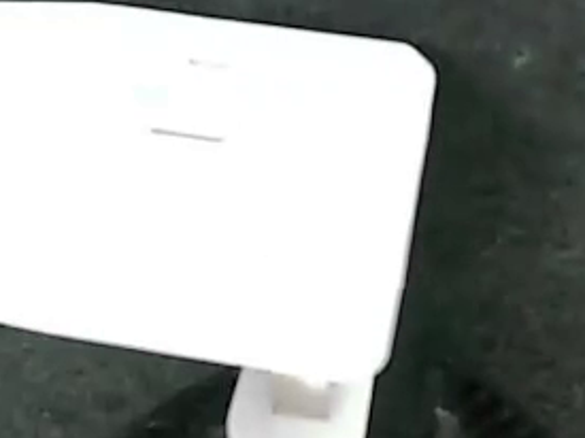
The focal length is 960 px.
> Compare the depth of the spot at pixel <1, 394> and the spot at pixel <496, 166>. Which is farther?
the spot at pixel <1, 394>
> The spot at pixel <496, 166> to the spot at pixel <581, 296>, how far? Roughly is fine.
0.02 meters
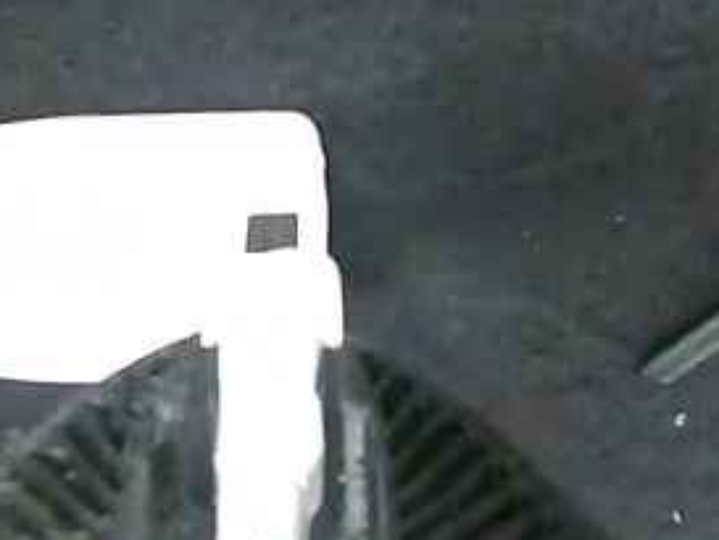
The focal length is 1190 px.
> Compare the depth of the white outlet socket at pixel <104, 248> and the spot at pixel <562, 433>. Which is farther?
the spot at pixel <562, 433>
> The white outlet socket at pixel <104, 248> to the white two-prong plug at pixel <267, 507>, how far? Roughly is fine.
0.04 meters
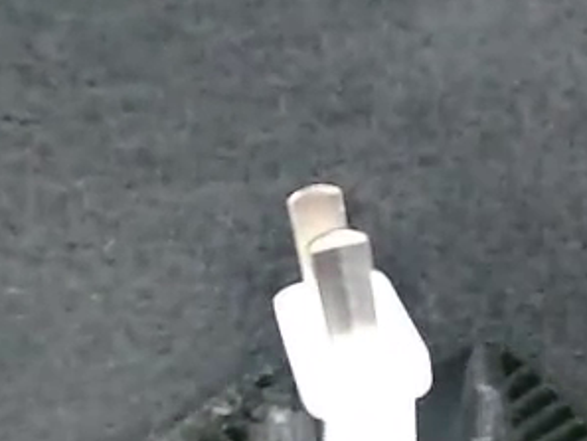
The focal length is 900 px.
> The white two-prong plug at pixel <344, 349> to the spot at pixel <232, 115>, how far? Roughly is fine.
0.03 meters
